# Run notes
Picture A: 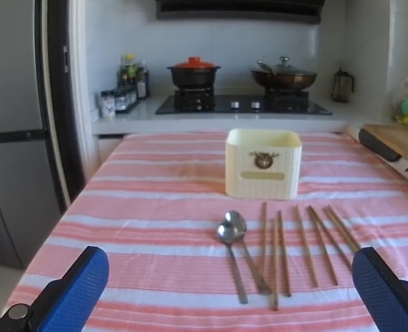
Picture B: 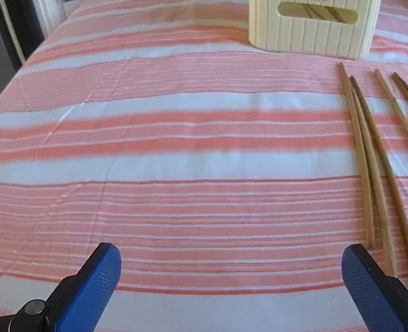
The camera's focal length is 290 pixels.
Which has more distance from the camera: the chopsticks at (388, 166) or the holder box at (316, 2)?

the holder box

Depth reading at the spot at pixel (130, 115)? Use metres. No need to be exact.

0.26 meters

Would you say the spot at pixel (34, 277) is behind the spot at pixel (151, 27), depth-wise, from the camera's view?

no

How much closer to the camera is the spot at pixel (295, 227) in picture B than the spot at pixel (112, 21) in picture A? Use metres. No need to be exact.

1.06 meters

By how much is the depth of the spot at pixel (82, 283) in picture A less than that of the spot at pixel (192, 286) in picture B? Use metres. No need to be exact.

0.07 meters

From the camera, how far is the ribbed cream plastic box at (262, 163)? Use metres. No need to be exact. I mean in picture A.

0.59 meters

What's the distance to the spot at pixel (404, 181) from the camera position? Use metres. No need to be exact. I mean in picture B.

0.19 meters

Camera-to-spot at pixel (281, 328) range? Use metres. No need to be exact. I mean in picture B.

0.13 meters

